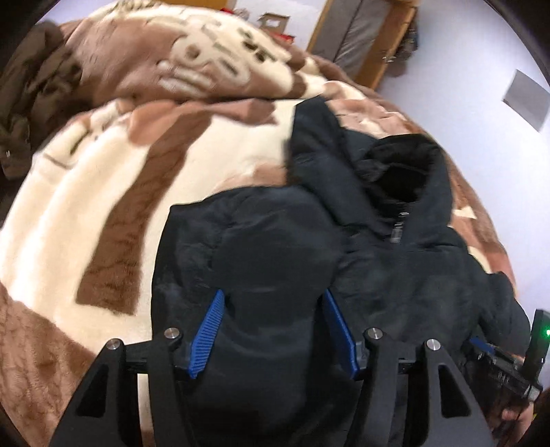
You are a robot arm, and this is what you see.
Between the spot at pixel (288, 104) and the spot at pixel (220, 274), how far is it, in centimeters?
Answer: ~49.4 centimeters
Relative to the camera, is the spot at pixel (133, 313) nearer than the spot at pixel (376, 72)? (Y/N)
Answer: Y
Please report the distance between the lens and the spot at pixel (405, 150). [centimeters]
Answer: ~29.1 centimeters
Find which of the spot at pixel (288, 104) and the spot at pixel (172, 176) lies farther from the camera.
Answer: The spot at pixel (288, 104)
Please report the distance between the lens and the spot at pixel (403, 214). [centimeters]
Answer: ~22.7 centimeters
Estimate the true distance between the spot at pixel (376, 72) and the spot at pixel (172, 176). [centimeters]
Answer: ~226.4 centimeters
